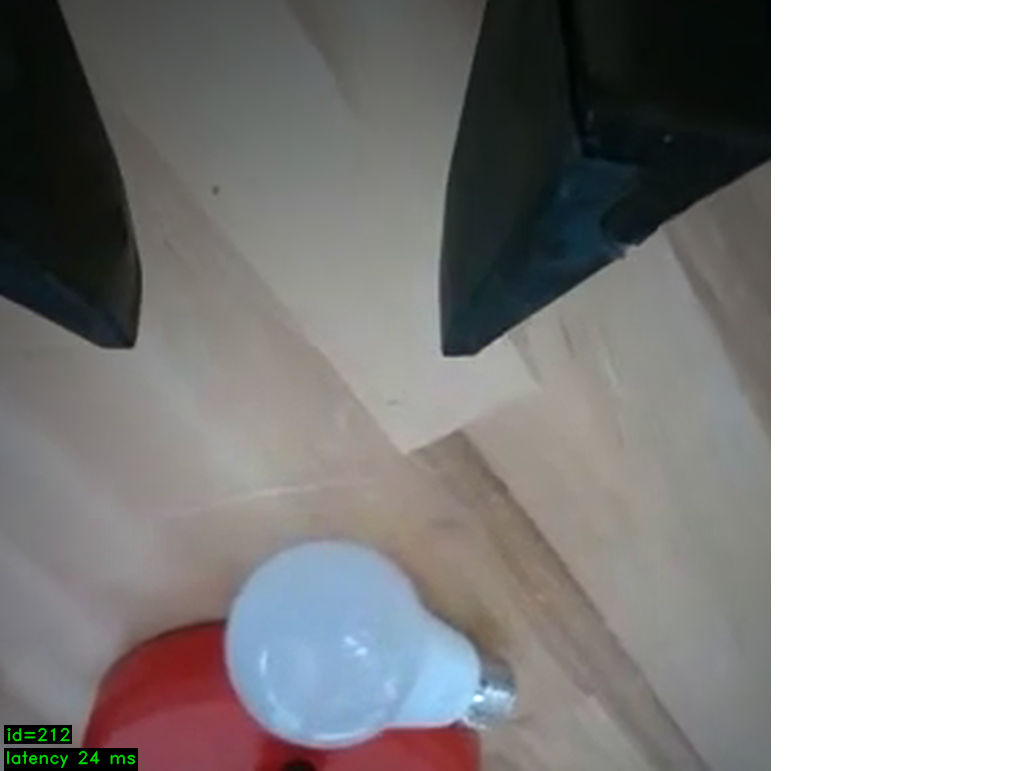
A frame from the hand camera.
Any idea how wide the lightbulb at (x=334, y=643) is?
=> 6.7 cm
